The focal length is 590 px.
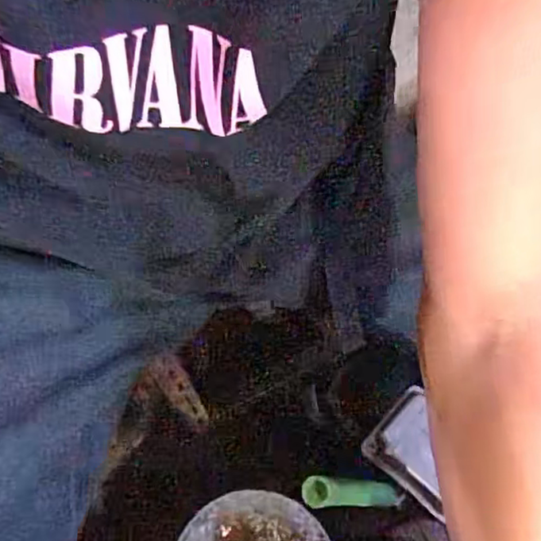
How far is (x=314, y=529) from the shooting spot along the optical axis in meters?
0.41

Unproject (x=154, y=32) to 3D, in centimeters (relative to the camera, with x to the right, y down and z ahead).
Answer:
(-5.4, -11.2, 28.3)

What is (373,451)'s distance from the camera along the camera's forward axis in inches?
17.93

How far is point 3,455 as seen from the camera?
0.45 m

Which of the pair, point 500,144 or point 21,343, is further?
point 21,343

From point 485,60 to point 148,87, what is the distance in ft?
0.52

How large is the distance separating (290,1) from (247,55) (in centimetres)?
3.5

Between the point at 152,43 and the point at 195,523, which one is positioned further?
the point at 195,523

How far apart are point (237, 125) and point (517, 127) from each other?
13.7cm

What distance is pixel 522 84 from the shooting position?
0.795 feet

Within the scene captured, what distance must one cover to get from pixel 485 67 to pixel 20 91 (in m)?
0.21

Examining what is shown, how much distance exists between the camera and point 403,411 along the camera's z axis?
0.46 meters

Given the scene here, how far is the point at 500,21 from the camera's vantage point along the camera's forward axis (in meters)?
0.24

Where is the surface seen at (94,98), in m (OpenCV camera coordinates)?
(-0.083, -0.081, 0.283)

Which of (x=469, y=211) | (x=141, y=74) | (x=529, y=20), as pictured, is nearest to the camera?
(x=529, y=20)

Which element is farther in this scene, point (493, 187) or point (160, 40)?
point (160, 40)

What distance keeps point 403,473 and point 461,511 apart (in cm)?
15.9

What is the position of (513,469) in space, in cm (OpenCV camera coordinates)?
(11.1, 9.1, 26.8)

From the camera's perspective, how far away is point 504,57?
0.24 metres

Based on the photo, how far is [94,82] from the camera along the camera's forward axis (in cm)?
27.5

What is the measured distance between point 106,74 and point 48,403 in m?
0.29

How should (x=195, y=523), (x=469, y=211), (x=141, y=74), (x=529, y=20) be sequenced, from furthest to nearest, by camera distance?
(x=195, y=523), (x=141, y=74), (x=469, y=211), (x=529, y=20)

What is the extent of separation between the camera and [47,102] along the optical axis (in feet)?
0.93
